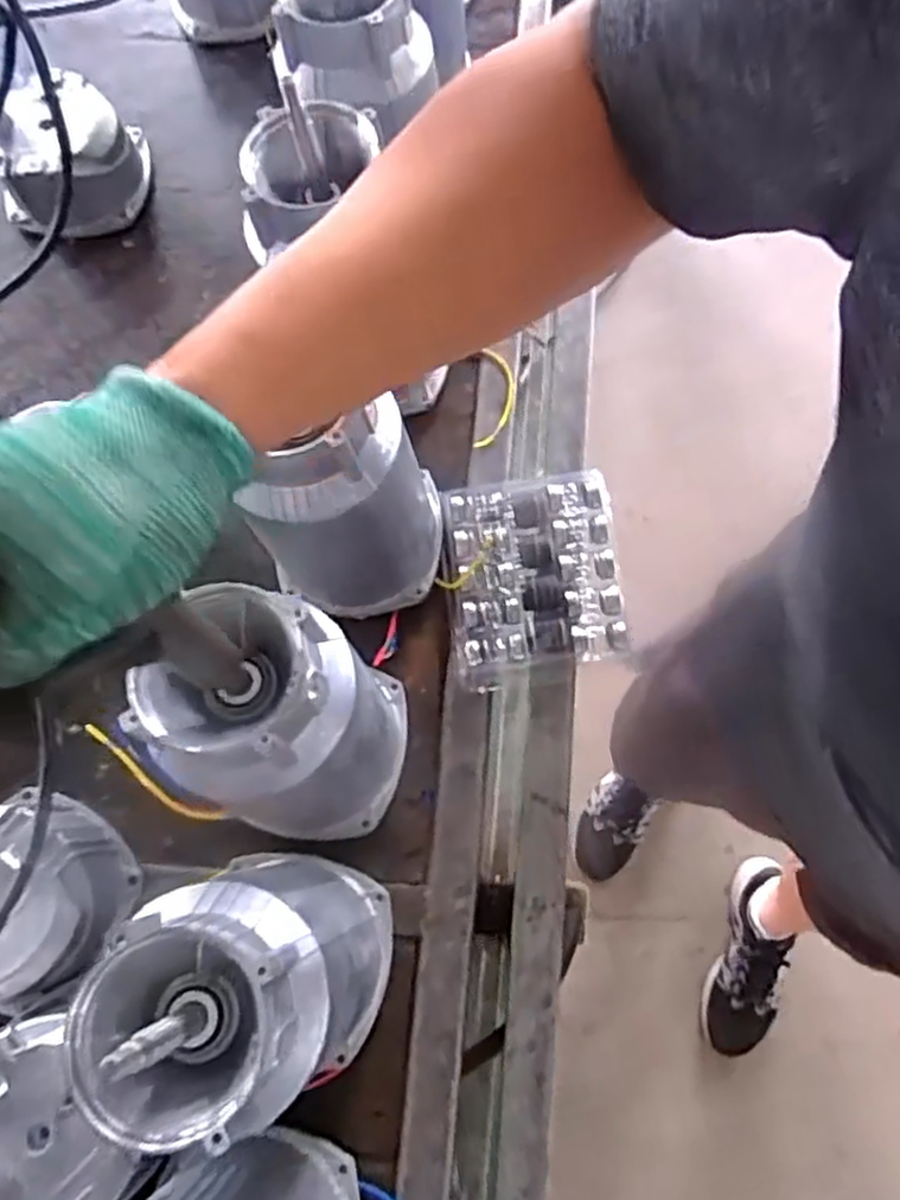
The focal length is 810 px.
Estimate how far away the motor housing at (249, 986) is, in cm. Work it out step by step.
Edge pixels: (71, 1005), (381, 1005)
Real size ≈ 17.6 cm
Apparent size = 381 - 71 = 310 px
Depth = focal length * real size / apparent size = 810 * 17.6 / 310 = 46.0 cm
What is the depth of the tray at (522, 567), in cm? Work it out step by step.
Edge pixels: (464, 487), (495, 687)
Real size ≈ 16.0 cm
Apparent size = sqrt((495 - 464)^2 + (687 - 487)^2) = 202 px
Depth = focal length * real size / apparent size = 810 * 16.0 / 202 = 64.2 cm
